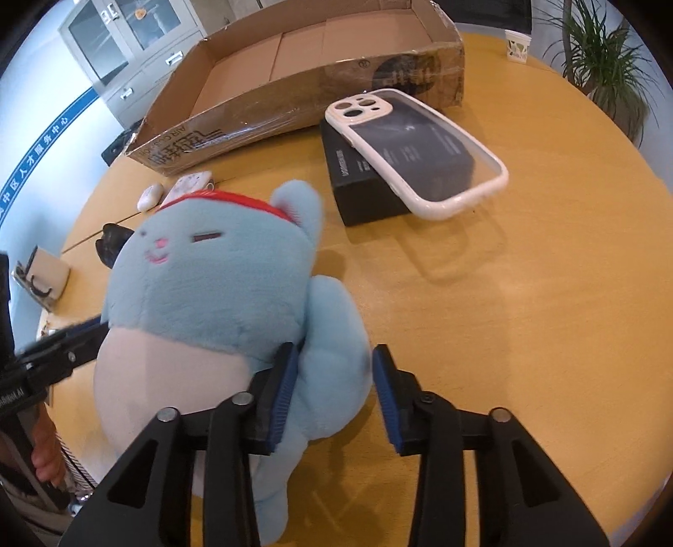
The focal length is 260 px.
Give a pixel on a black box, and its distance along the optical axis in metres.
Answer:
(362, 189), 0.171 metres

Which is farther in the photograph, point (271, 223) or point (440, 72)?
point (440, 72)

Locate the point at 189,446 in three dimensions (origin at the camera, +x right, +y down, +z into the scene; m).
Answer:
(-0.046, 0.055, 0.059)

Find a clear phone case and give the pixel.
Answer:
(421, 156)

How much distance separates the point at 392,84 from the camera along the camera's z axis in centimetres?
21.1

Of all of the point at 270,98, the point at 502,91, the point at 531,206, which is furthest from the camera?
the point at 502,91

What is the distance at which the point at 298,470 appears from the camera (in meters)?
0.13

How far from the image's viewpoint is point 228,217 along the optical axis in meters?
0.12

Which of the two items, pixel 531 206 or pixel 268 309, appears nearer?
pixel 268 309

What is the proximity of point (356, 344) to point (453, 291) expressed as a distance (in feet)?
0.28

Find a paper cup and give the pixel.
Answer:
(517, 44)

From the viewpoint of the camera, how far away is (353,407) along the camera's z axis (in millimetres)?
109

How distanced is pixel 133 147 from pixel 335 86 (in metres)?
0.27

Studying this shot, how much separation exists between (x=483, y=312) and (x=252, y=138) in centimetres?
30.8

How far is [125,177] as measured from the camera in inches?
16.89

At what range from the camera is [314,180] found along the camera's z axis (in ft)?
0.78

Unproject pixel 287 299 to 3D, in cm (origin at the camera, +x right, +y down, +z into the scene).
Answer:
(-2.1, 1.1, 11.8)

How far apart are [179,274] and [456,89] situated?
31.9 centimetres

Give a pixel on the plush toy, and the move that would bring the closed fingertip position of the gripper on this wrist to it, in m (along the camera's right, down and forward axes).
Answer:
(210, 286), offset (-0.056, -0.031, -0.021)

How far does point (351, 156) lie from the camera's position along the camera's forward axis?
0.18m

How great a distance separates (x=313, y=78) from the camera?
20.0 cm
